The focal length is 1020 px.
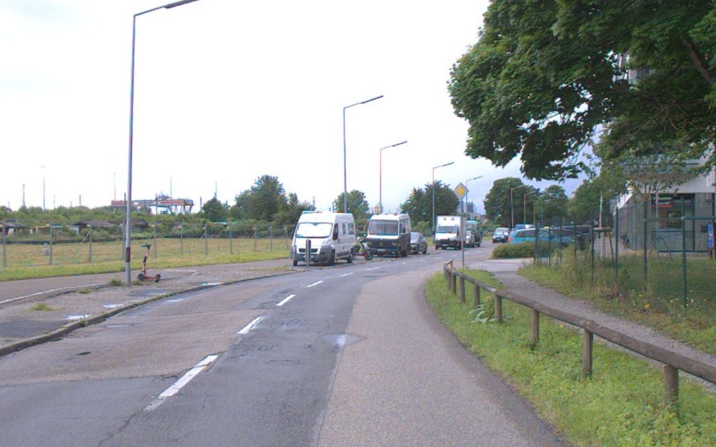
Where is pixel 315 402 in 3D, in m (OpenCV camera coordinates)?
(-0.36, 1.47, 8.78)

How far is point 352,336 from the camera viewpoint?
48.3 ft

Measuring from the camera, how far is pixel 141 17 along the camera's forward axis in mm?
32998

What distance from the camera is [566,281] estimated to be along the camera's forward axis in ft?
87.8

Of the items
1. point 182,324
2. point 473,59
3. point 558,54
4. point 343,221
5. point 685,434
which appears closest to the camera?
point 685,434

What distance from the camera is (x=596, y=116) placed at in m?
22.9

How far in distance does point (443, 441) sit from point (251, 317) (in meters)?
11.4

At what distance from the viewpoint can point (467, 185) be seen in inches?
1369

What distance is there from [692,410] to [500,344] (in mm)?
5358

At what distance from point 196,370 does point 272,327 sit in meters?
5.29

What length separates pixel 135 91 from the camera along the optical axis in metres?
32.5

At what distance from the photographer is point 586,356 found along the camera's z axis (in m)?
11.7

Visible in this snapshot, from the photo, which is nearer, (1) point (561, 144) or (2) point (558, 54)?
(2) point (558, 54)

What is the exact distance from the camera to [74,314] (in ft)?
69.7

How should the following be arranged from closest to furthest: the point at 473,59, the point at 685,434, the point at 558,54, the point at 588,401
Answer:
the point at 685,434 → the point at 588,401 → the point at 558,54 → the point at 473,59

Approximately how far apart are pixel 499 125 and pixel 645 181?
3262cm

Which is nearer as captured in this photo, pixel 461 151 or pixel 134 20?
pixel 461 151

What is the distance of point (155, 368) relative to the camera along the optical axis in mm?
11796

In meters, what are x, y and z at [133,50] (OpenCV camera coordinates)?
(-7.19, -5.27, 32.60)

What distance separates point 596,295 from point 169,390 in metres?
13.2

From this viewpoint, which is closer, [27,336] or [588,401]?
[588,401]

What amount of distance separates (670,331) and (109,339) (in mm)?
8925

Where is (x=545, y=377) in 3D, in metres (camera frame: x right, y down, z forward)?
(1.74, 1.37, 9.49)
